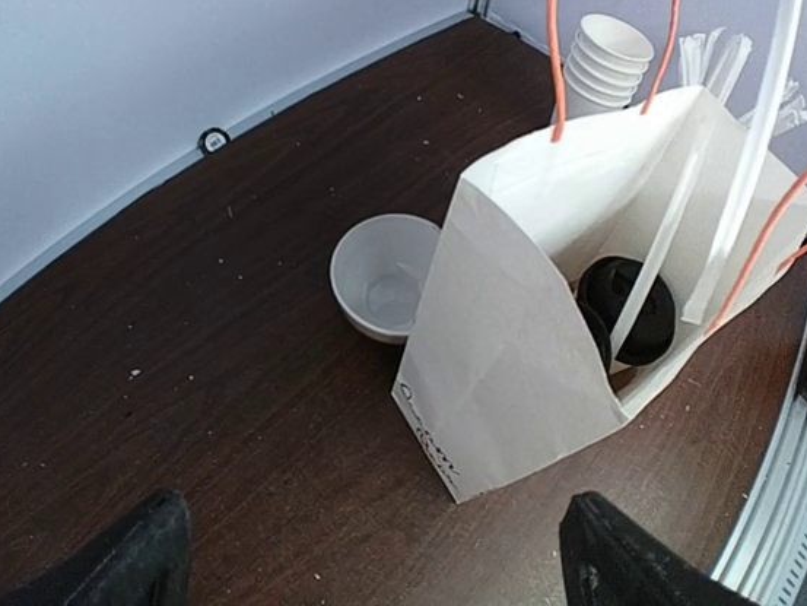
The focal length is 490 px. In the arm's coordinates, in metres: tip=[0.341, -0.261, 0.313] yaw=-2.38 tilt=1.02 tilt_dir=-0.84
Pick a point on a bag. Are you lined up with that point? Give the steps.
Bag: at (502, 393)
Going straight down, the gripper lands at: (353, 551)
Offset right in the picture: about 0.067 m
Offset up in the picture: about 0.069 m
Picture right, in the arm's axes = (cos(yaw), sin(yaw)) = (cos(-2.38), sin(-2.38)) = (-0.724, -0.690)
Picture up, in the arm's axes = (-sin(yaw), cos(yaw)) = (0.690, -0.724)
Move = offset right * picture right + offset up * picture up = 0.067 * (-0.724, -0.690) + 0.069 * (0.690, -0.724) = (-0.001, -0.096) m
New position = tip + move = (0.341, -0.261) + (-0.001, -0.096) = (0.340, -0.357) m
Distance to move = sqrt((-0.001)^2 + (-0.096)^2) = 0.096 m
Lined up (within 0.02 m)? 0.096 >= 0.02, so no
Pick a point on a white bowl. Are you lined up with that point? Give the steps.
White bowl: at (380, 263)
Going straight down, the gripper lands at: (353, 551)
Offset right in the picture: about 0.018 m
Offset up in the picture: about 0.248 m
Picture right, in the arm's axes = (cos(yaw), sin(yaw)) = (cos(-2.38), sin(-2.38)) = (-0.724, -0.690)
Picture up, in the arm's axes = (-sin(yaw), cos(yaw)) = (0.690, -0.724)
Move = offset right * picture right + offset up * picture up = 0.018 * (-0.724, -0.690) + 0.248 * (0.690, -0.724) = (0.158, -0.192) m
New position = tip + move = (0.341, -0.261) + (0.158, -0.192) = (0.499, -0.453) m
Distance to move = sqrt(0.158^2 + (-0.192)^2) = 0.249 m
Lined up (within 0.02 m)? 0.249 >= 0.02, so no
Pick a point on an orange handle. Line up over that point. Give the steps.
Orange handle: at (558, 81)
Going straight down, the gripper lands at: (353, 551)
Offset right in the picture: about 0.078 m
Offset up in the picture: about 0.167 m
Picture right, in the arm's axes = (cos(yaw), sin(yaw)) = (cos(-2.38), sin(-2.38)) = (-0.724, -0.690)
Picture up, in the arm's axes = (-sin(yaw), cos(yaw)) = (0.690, -0.724)
Move = offset right * picture right + offset up * picture up = 0.078 * (-0.724, -0.690) + 0.167 * (0.690, -0.724) = (0.059, -0.175) m
New position = tip + move = (0.341, -0.261) + (0.059, -0.175) = (0.400, -0.436) m
Distance to move = sqrt(0.059^2 + (-0.175)^2) = 0.185 m
Lined up before the move (within 0.02 m)? 0.185 >= 0.02, so no
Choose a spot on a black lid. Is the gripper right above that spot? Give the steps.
Black lid: at (607, 284)
Going straight down, the gripper lands at: (353, 551)
Offset right in the picture: about 0.175 m
Offset up in the picture: about 0.166 m
Picture right, in the arm's axes = (cos(yaw), sin(yaw)) = (cos(-2.38), sin(-2.38)) = (-0.724, -0.690)
Picture up, in the arm's axes = (-sin(yaw), cos(yaw)) = (0.690, -0.724)
Move = offset right * picture right + offset up * picture up = 0.175 * (-0.724, -0.690) + 0.166 * (0.690, -0.724) = (-0.012, -0.241) m
New position = tip + move = (0.341, -0.261) + (-0.012, -0.241) = (0.329, -0.502) m
Distance to move = sqrt((-0.012)^2 + (-0.241)^2) = 0.241 m
Lined up (within 0.02 m)? 0.241 >= 0.02, so no
